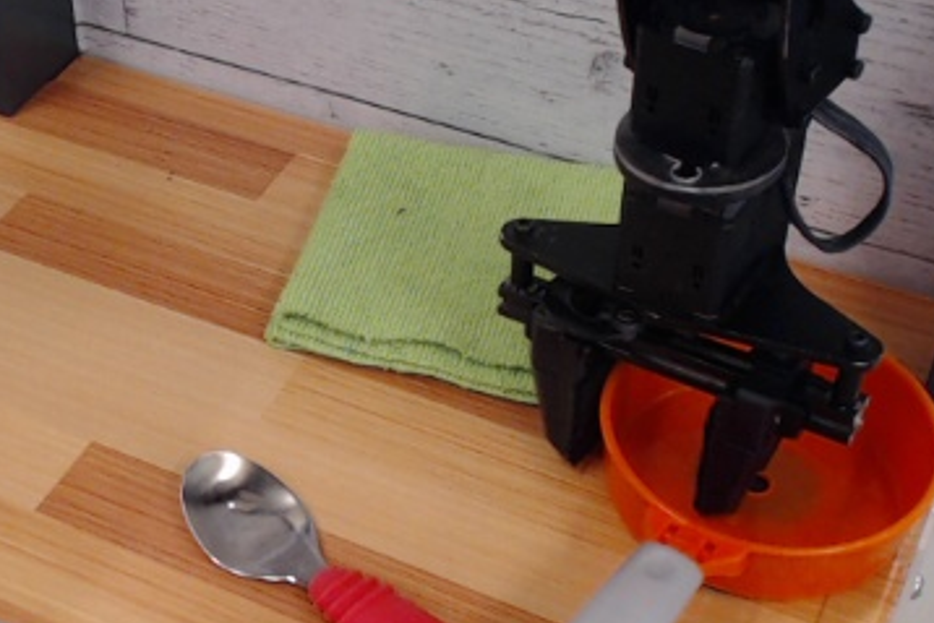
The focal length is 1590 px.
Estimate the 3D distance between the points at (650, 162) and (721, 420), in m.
0.08
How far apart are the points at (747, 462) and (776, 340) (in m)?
0.04
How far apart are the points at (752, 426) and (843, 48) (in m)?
0.10
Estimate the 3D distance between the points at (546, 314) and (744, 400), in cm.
5.8
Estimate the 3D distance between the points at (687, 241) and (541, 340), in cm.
5.8
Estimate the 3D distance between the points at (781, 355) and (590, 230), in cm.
6.1
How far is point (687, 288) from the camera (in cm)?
39.2
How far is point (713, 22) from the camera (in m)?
0.35
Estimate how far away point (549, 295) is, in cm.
43.0
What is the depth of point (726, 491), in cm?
42.3
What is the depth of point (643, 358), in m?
0.42
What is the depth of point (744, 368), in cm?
41.0
